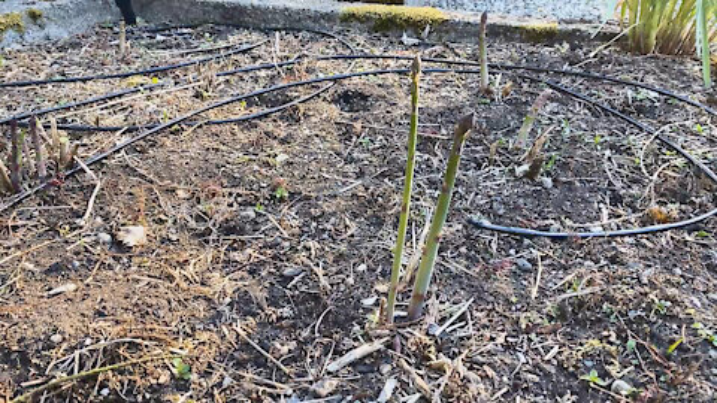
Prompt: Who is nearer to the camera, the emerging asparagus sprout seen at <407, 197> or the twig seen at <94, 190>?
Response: emerging asparagus sprout

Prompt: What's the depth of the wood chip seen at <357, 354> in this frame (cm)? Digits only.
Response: 85.2

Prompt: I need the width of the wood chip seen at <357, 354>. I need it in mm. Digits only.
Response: 11

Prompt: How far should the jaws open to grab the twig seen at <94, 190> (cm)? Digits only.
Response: 0.7

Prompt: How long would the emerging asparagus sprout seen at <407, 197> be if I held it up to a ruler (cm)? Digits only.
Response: 22.0

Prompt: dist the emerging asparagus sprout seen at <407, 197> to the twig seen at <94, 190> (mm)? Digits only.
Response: 419

